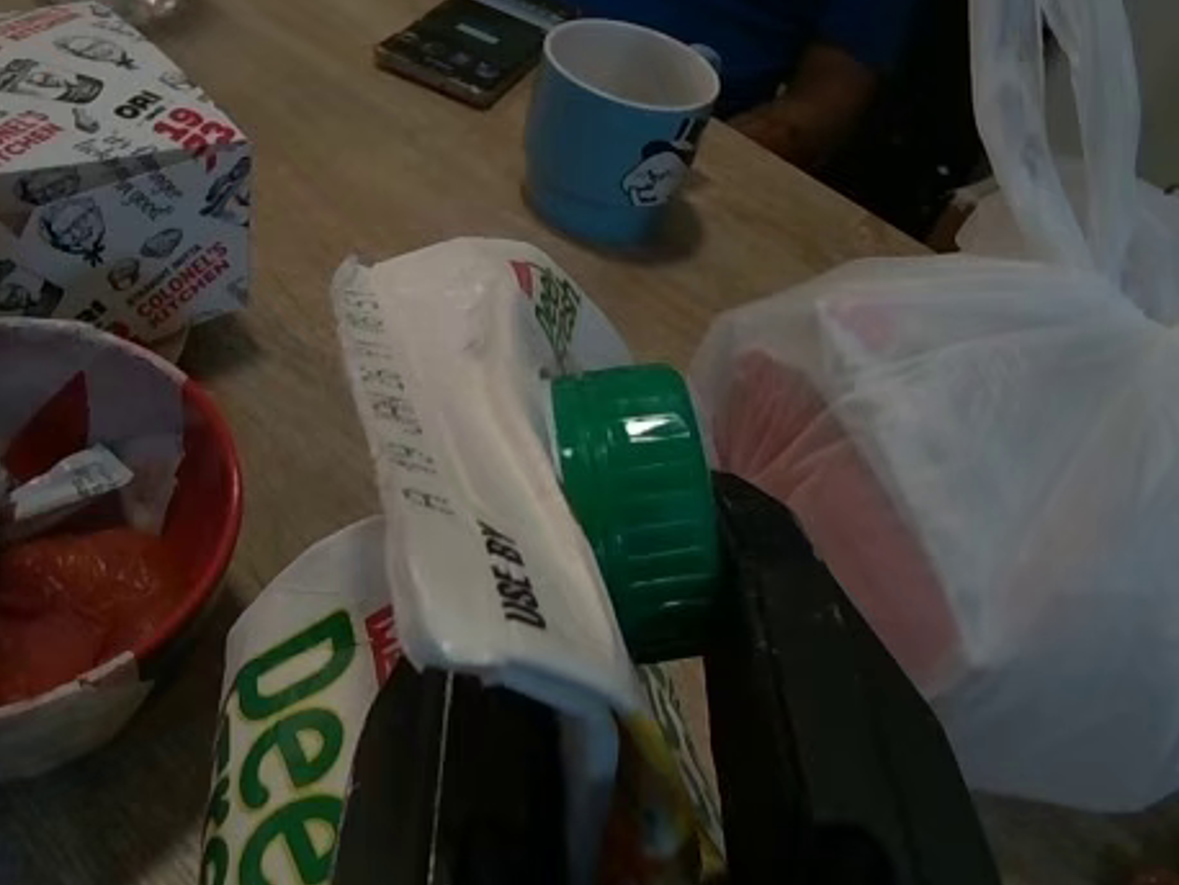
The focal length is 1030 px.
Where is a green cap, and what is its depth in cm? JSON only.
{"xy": [634, 508], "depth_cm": 8.5}
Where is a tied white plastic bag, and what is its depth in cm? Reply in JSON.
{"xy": [1041, 479], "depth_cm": 28.4}
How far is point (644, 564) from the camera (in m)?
0.084
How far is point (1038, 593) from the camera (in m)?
0.273
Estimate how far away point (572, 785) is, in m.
0.073
